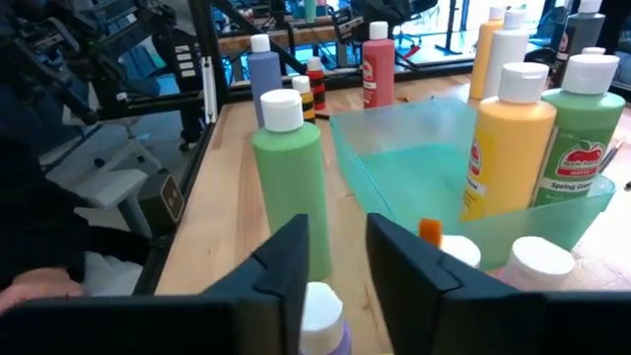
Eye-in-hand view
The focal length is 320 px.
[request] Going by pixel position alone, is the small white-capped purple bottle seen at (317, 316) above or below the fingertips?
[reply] below
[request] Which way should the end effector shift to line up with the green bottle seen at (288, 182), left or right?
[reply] left
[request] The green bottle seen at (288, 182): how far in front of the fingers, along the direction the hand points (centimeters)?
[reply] 11.4
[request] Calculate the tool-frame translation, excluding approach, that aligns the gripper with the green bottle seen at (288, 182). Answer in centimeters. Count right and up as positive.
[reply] [-2.9, -3.0]
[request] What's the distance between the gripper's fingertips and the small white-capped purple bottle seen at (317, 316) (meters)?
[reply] 0.057
